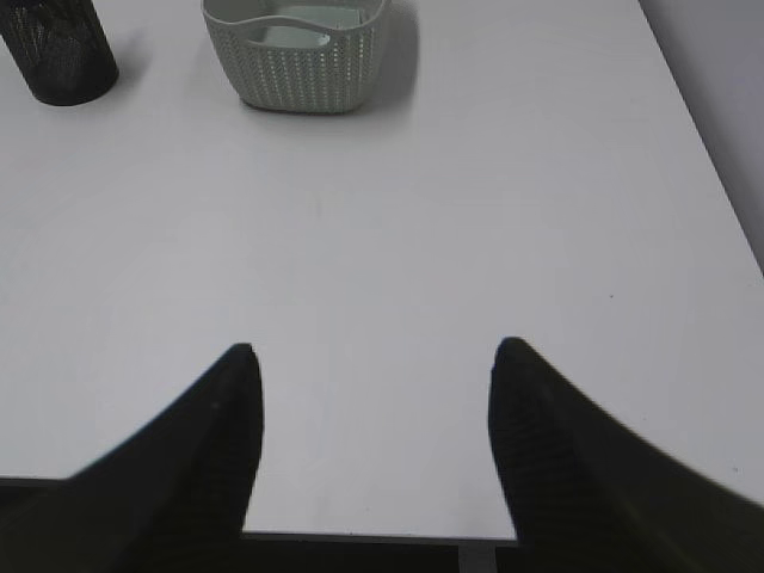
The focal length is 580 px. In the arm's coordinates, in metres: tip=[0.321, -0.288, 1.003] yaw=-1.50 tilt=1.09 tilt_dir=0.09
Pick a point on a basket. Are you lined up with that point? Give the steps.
Basket: pixel (300, 61)
Spot straight below the gripper: below the image
Gap right in the image ≈ -0.060 m
Gap up in the image ≈ 0.359 m
Image right, in the arm's axes = (cos(yaw), sin(yaw)) = (cos(-1.50), sin(-1.50)) = (0.071, -0.997)
Image up, in the arm's axes = (-sin(yaw), cos(yaw)) = (0.997, 0.071)
Move = gap right × image right + gap up × image up = -0.060 × (0.071, -0.997) + 0.359 × (0.997, 0.071) = (0.354, 0.085) m
New position = tip + move = (0.321, -0.288) + (0.354, 0.085) = (0.675, -0.203) m
Length of the move = √(0.354² + 0.085²) = 0.364 m
Lined up (within 0.02 m)? 0.364 ≥ 0.02, so no
